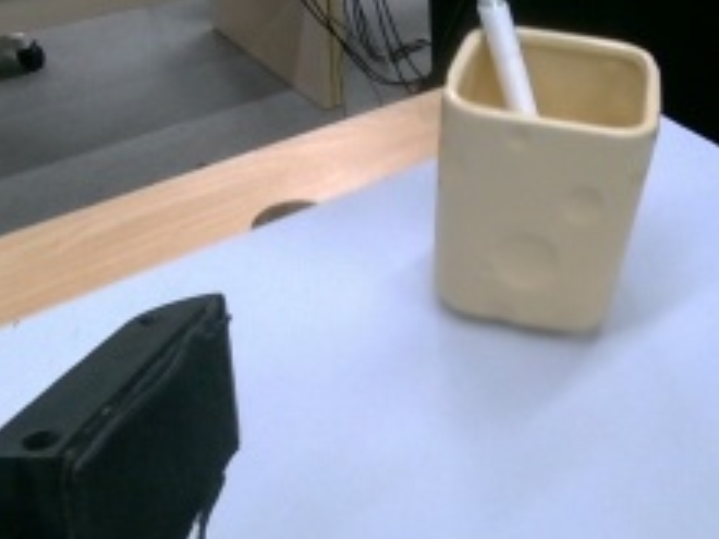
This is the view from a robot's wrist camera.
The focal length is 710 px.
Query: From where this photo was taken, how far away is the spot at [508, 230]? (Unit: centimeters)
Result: Approximately 27.9 centimeters
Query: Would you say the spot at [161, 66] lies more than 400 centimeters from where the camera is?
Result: No
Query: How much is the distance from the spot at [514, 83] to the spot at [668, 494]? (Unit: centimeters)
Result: Approximately 17.2 centimeters
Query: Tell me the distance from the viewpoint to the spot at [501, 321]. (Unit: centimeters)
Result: Approximately 32.6 centimeters
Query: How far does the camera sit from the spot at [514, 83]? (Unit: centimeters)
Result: Approximately 28.3 centimeters
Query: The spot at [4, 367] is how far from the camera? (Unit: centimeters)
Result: Approximately 31.4 centimeters
